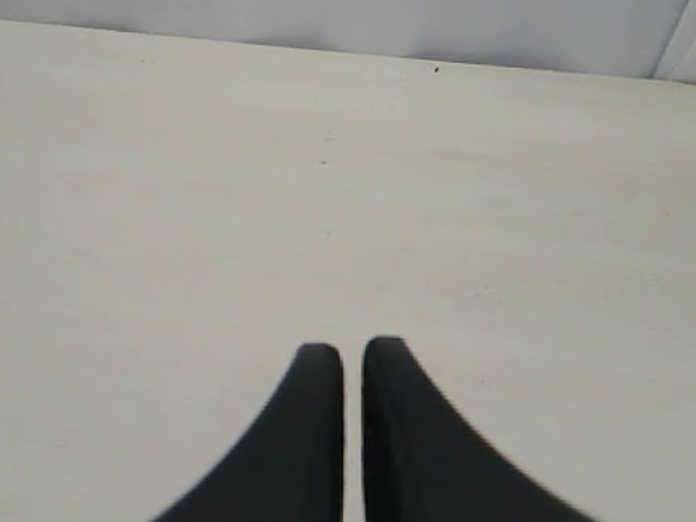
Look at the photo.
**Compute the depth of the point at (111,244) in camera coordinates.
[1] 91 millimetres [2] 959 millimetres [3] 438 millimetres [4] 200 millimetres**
3

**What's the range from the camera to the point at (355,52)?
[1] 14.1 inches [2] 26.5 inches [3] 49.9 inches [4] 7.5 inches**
2

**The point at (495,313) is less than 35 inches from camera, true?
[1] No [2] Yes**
2

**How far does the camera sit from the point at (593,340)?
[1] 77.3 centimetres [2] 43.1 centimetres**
2

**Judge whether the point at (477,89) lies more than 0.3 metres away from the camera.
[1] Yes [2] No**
1

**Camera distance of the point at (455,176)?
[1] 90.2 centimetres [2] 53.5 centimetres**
2

